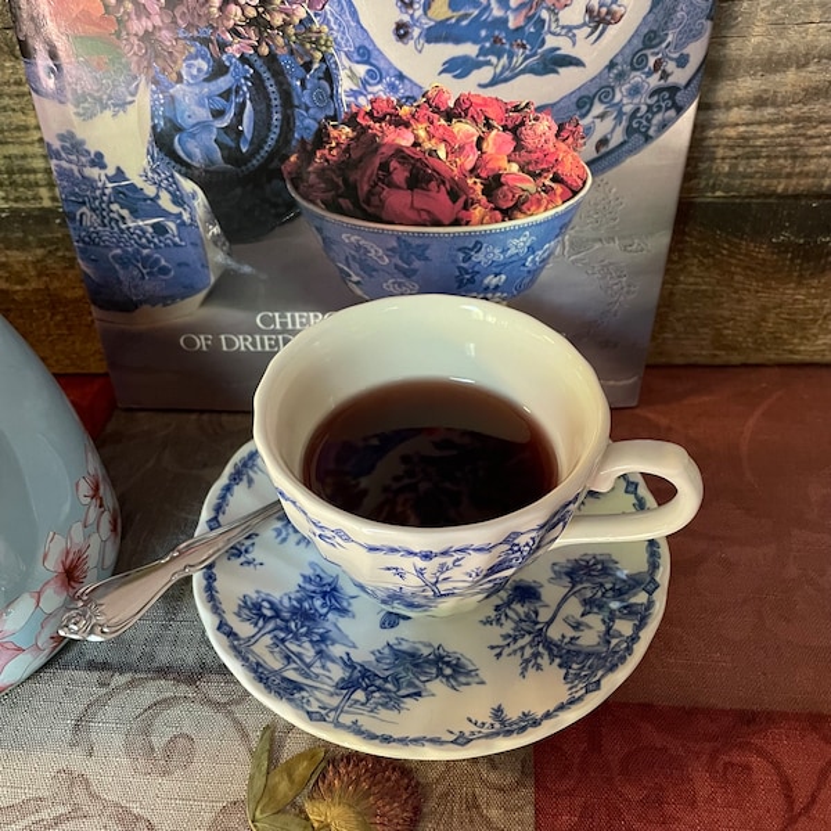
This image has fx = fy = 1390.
[INFO] camera-to-surface at (114,126) distance (inches): 16.0
[INFO] Euclidean the saucer at pixel (427,658)–the blue toile teacup at pixel (382,456) (inches): 2.5
[INFO] viewer distance to the silver spoon at pixel (150,581) (inches): 15.3
[INFO] measured depth of the saucer at pixel (427,658) (inches): 14.9
